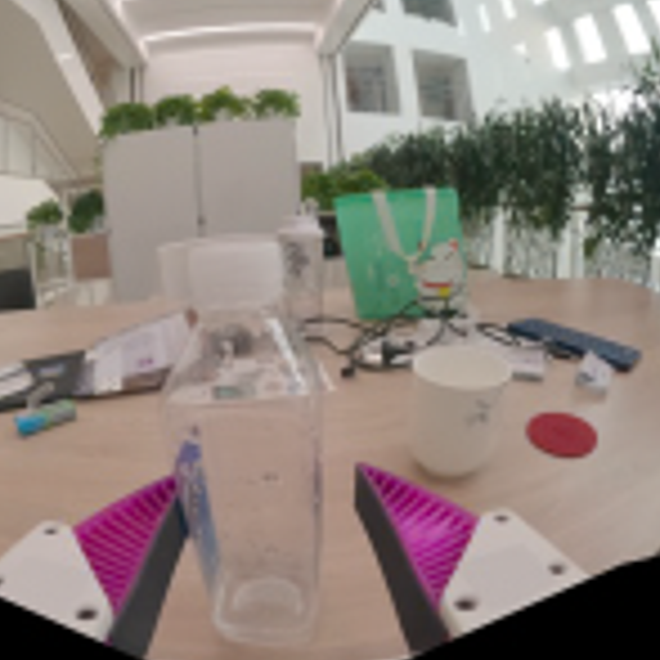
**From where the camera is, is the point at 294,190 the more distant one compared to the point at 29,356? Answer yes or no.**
yes

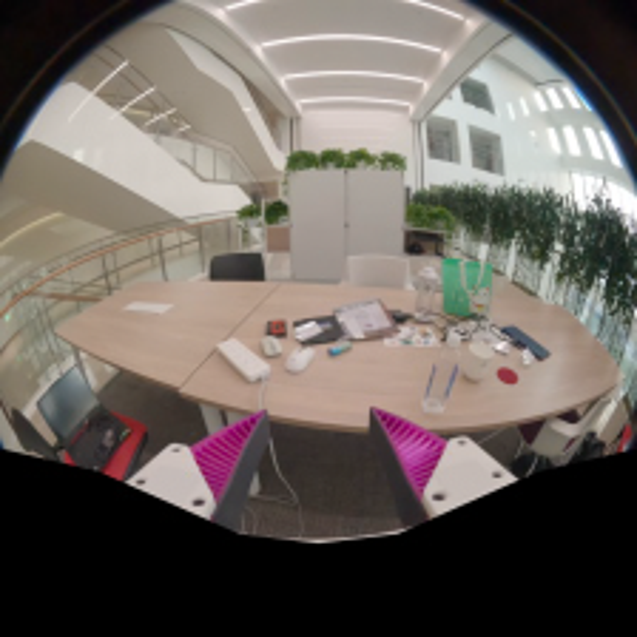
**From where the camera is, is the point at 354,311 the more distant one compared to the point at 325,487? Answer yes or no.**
no

